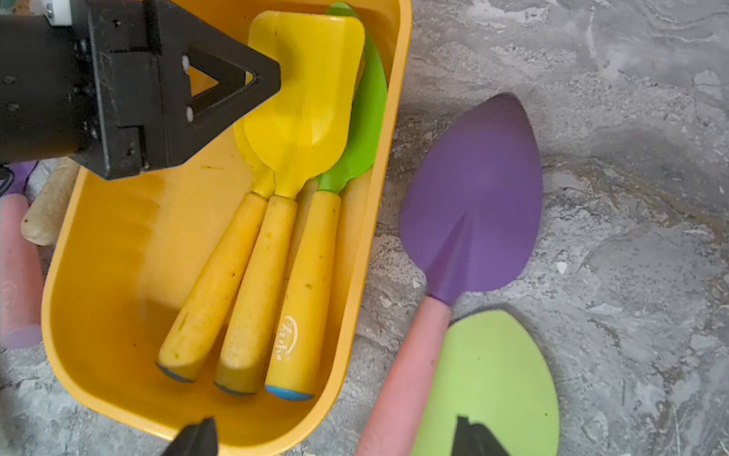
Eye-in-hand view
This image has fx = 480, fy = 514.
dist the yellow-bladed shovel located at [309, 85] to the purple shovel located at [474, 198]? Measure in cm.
The yellow-bladed shovel located at [309, 85] and the purple shovel located at [474, 198] sit about 11 centimetres from each other.
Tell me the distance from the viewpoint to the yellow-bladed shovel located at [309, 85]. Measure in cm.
The distance from the camera to the yellow-bladed shovel located at [309, 85] is 28 centimetres.
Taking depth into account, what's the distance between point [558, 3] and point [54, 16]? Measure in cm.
The direct distance between point [558, 3] and point [54, 16] works out to 27 centimetres.
